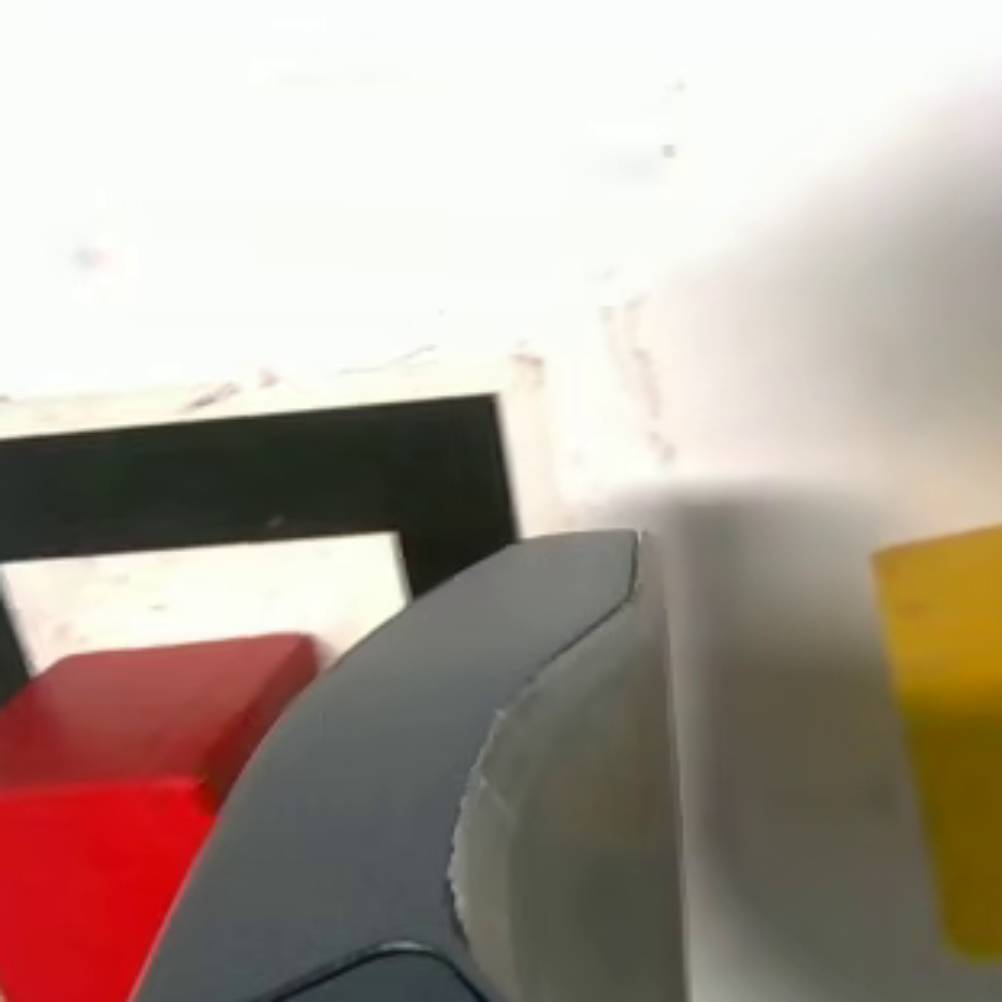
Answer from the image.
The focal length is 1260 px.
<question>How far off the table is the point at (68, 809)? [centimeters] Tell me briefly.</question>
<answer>Measured up from the table, the point at (68, 809) is at 4.0 centimetres.</answer>
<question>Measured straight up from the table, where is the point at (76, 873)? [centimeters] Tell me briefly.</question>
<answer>Relative to the table, the height of the point at (76, 873) is 4.0 centimetres.</answer>
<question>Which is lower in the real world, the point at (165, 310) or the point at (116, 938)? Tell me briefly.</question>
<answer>Of the point at (165, 310) and the point at (116, 938), the point at (165, 310) is lower.</answer>
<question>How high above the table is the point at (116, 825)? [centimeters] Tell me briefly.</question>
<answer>The point at (116, 825) is 4.0 centimetres above the table.</answer>
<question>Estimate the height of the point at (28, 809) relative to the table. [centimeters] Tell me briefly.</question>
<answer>The point at (28, 809) is 4.0 centimetres above the table.</answer>
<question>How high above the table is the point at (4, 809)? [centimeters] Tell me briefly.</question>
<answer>Relative to the table, the height of the point at (4, 809) is 4.0 centimetres.</answer>
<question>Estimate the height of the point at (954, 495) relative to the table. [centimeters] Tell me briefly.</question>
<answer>The point at (954, 495) is 0.0 centimetres above the table.</answer>
